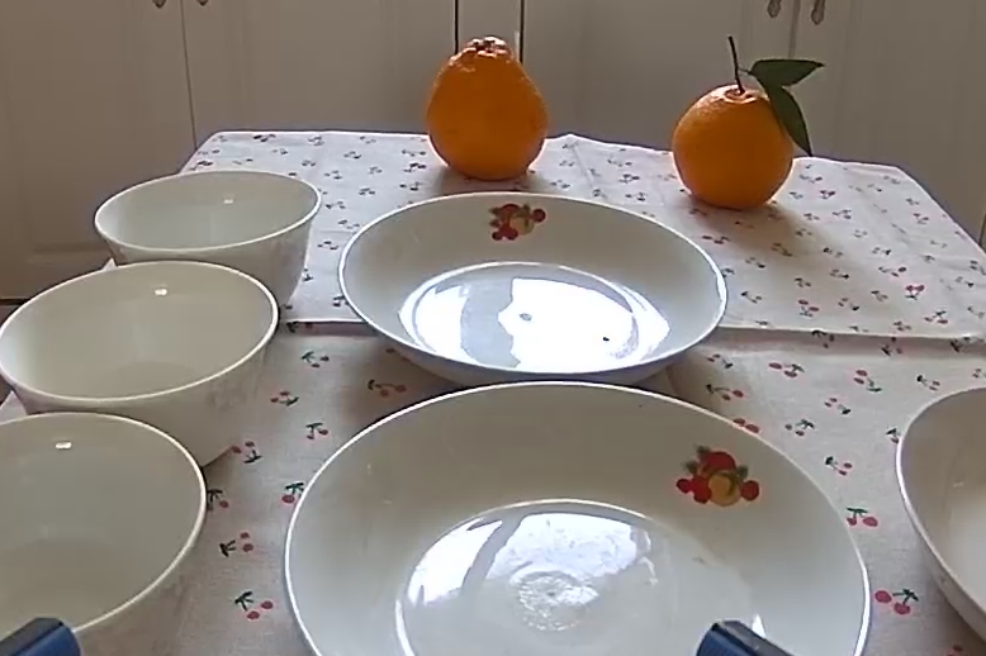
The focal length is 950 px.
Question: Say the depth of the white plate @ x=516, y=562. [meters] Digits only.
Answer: 0.318

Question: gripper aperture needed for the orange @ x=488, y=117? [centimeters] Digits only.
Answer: 7.8

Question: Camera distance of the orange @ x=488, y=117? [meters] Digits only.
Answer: 0.597

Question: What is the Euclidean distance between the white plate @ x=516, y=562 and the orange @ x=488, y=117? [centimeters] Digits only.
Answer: 37.0

